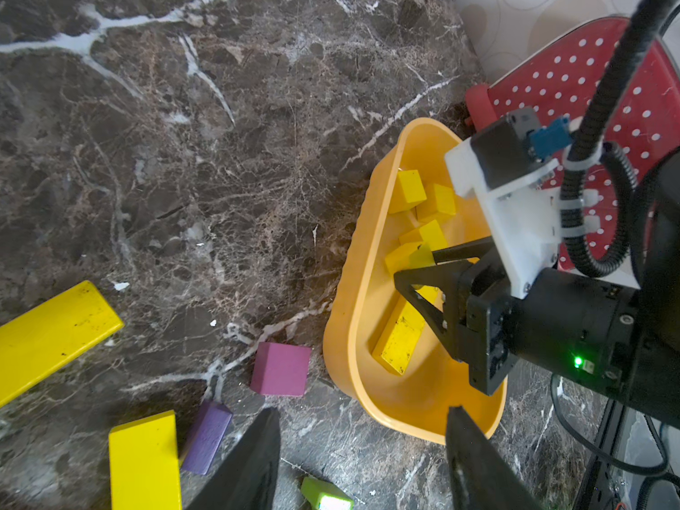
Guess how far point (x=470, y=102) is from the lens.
0.388 m

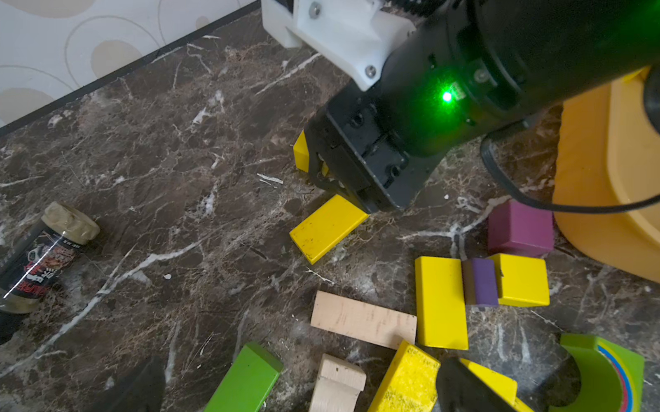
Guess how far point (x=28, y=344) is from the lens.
0.197 m

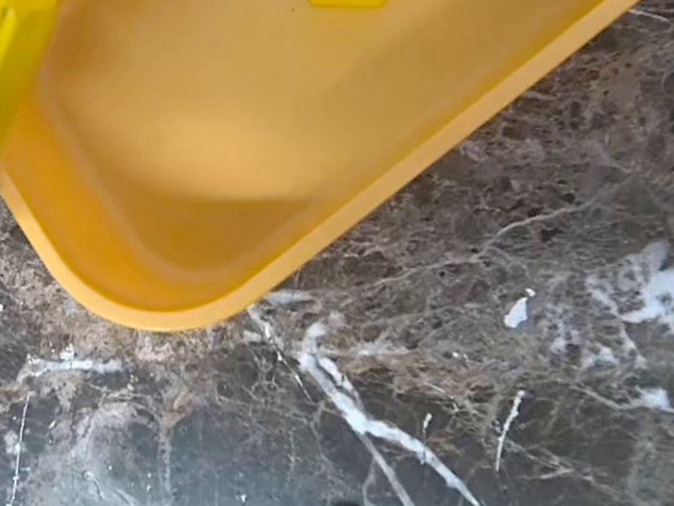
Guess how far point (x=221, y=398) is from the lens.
0.254 m

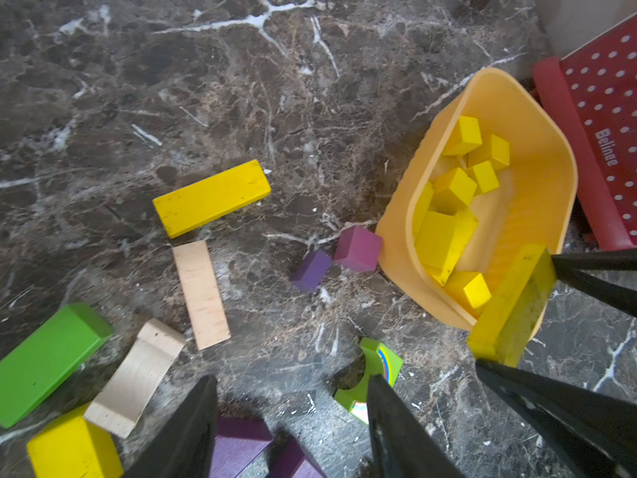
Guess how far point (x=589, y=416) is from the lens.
0.126 m

